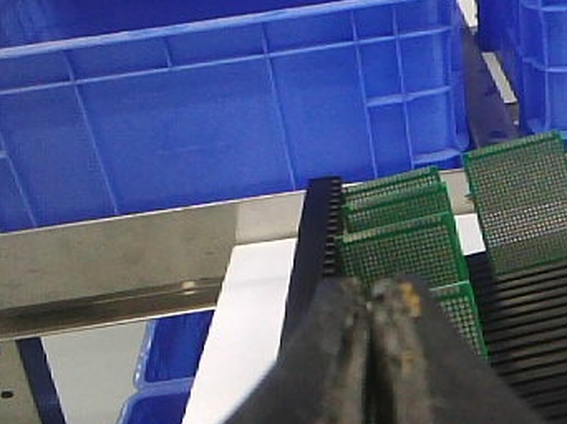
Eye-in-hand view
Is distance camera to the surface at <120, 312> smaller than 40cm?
no

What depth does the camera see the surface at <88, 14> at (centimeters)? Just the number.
87.0

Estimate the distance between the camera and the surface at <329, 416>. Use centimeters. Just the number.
8.3

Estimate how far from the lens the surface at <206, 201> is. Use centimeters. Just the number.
64.2

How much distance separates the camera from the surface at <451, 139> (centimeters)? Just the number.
60.6

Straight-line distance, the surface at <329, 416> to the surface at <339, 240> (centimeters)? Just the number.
32.9

